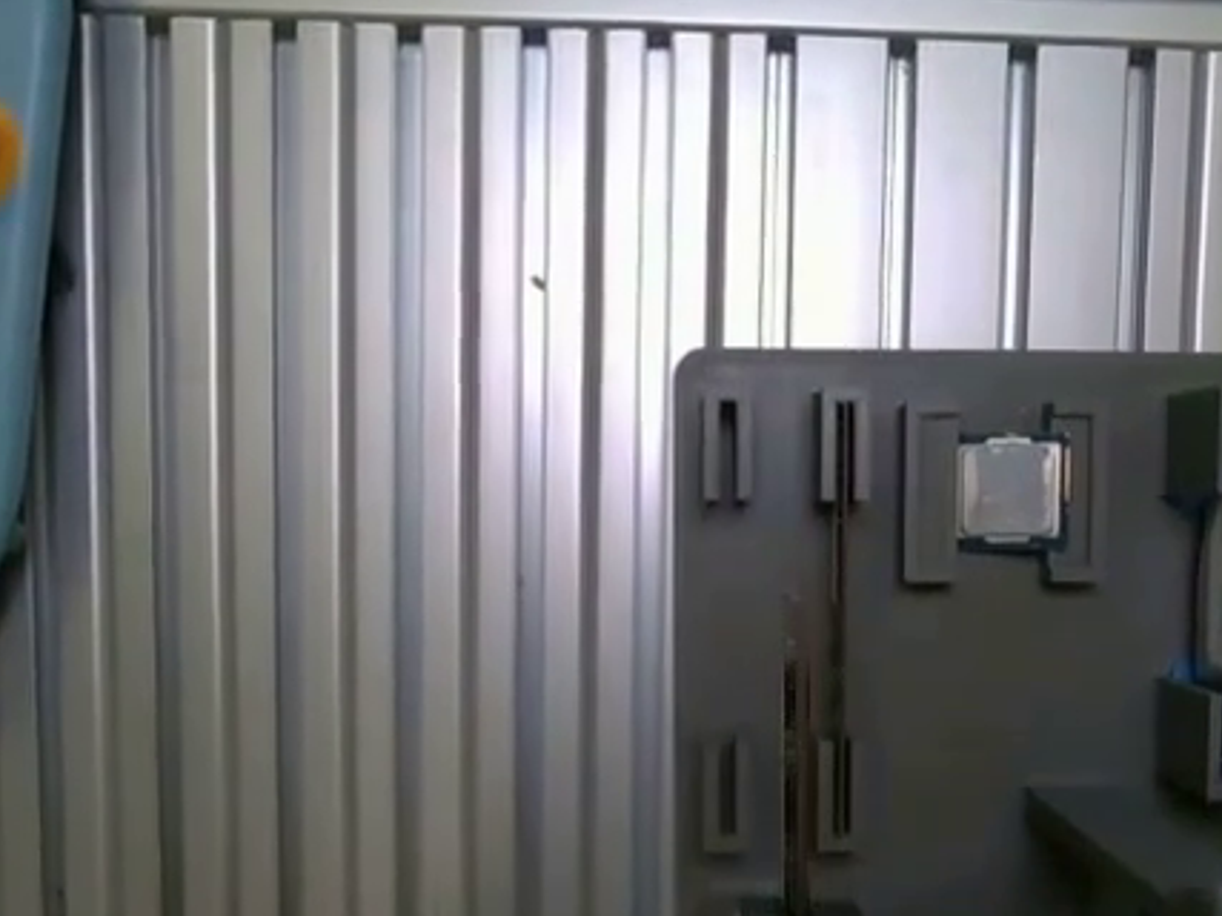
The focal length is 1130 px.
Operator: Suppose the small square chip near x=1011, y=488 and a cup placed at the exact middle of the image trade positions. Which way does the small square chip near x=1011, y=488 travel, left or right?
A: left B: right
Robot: A
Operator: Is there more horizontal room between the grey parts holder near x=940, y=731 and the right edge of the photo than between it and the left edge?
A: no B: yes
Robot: A
